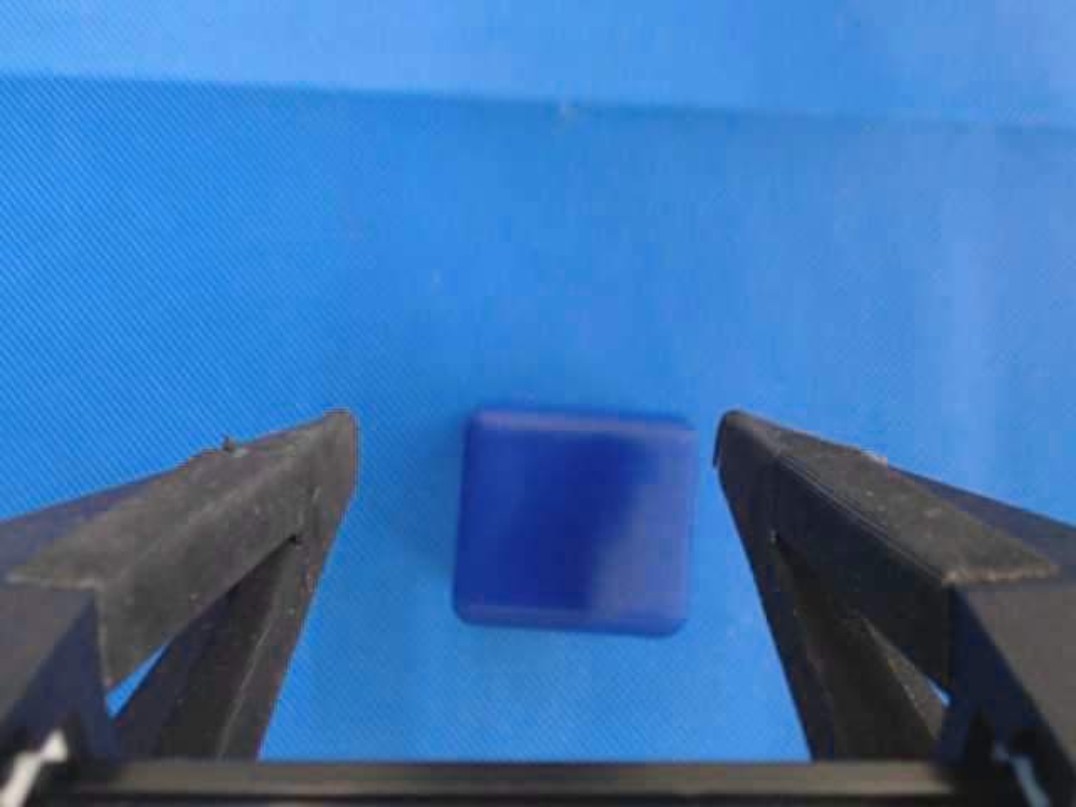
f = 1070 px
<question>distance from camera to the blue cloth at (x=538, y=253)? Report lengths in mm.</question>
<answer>Its depth is about 224mm.</answer>
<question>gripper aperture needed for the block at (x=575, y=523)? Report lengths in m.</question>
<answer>roughly 0.040m</answer>
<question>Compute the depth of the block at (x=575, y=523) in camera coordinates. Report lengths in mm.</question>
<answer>183mm, roughly.</answer>
